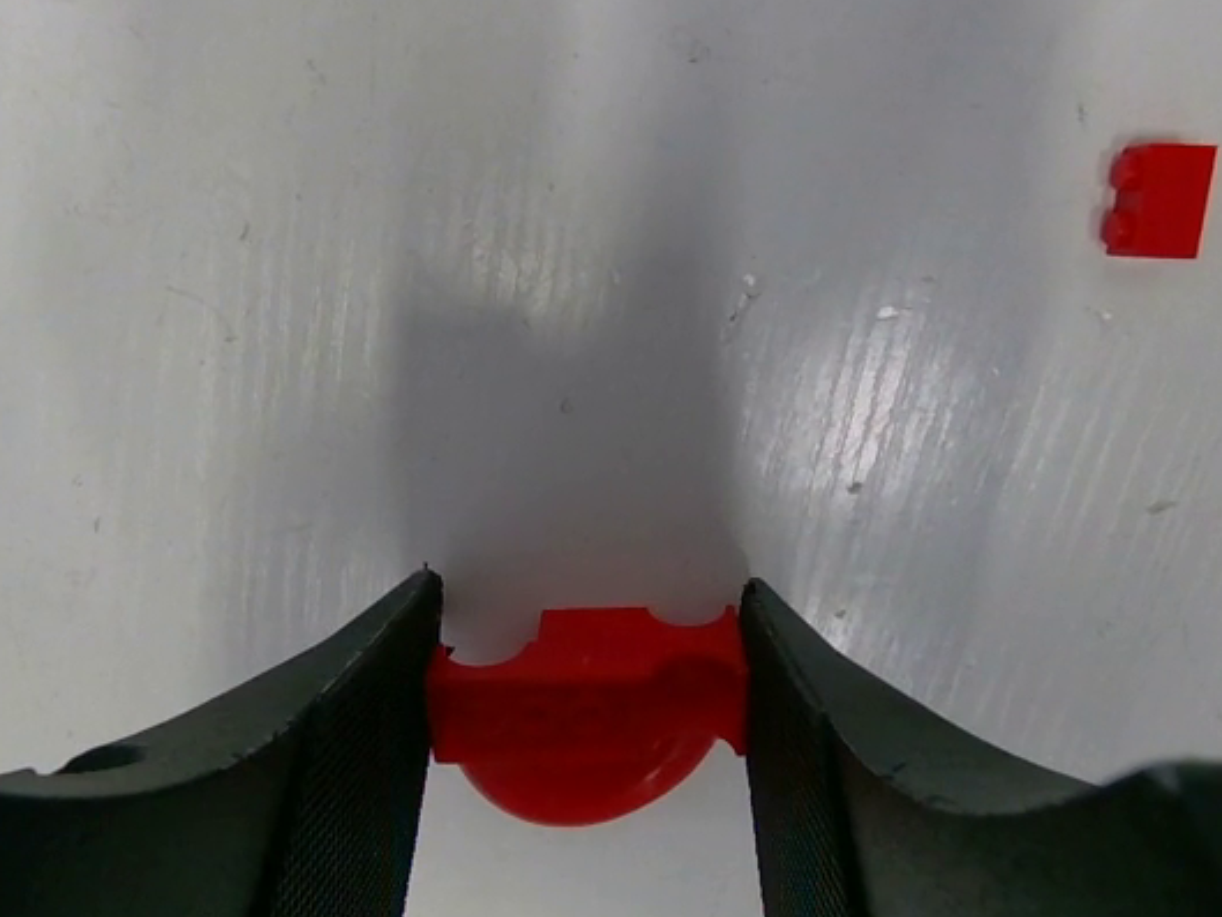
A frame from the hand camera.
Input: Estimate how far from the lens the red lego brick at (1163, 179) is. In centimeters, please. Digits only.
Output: 12.9
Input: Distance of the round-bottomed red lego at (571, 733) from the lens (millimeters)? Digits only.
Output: 124
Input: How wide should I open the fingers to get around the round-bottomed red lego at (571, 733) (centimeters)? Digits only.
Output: 4.4
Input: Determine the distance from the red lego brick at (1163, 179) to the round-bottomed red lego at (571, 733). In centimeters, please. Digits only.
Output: 11.6
